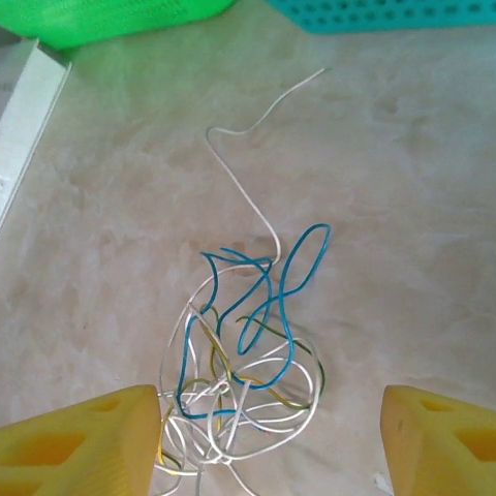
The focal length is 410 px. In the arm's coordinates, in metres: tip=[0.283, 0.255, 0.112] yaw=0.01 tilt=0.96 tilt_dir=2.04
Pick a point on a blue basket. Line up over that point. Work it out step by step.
Blue basket: pixel (317, 16)
Spot straight below the gripper: (397, 407)
Offset right in the image ≈ -0.012 m
Offset up in the image ≈ 0.211 m
Image right, in the arm's axes = (cos(yaw), sin(yaw)) = (cos(0.01), sin(0.01)) = (1.000, 0.010)
Image up, in the arm's axes = (-sin(yaw), cos(yaw)) = (-0.010, 1.000)
Move = offset right × image right + offset up × image up = -0.012 × (1.000, 0.010) + 0.211 × (-0.010, 1.000) = (-0.014, 0.211) m
Goal = tip + move = (0.283, 0.255) + (-0.014, 0.211) = (0.269, 0.466) m
Distance to move = √((-0.014)² + 0.211²) = 0.211 m
Lined up before moving (within 0.02 m)? 0.211 ≥ 0.02, so no
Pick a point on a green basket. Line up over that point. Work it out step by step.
Green basket: pixel (63, 23)
Spot straight below the gripper: (397, 407)
Offset right in the image ≈ -0.257 m
Offset up in the image ≈ 0.341 m
Image right, in the arm's axes = (cos(yaw), sin(yaw)) = (cos(0.01), sin(0.01)) = (1.000, 0.010)
Image up, in the arm's axes = (-sin(yaw), cos(yaw)) = (-0.010, 1.000)
Move = offset right × image right + offset up × image up = -0.257 × (1.000, 0.010) + 0.341 × (-0.010, 1.000) = (-0.260, 0.338) m
Goal = tip + move = (0.283, 0.255) + (-0.260, 0.338) = (0.023, 0.593) m
Distance to move = √((-0.260)² + 0.338²) = 0.426 m
Lined up before moving (within 0.02 m)? 0.426 ≥ 0.02, so no
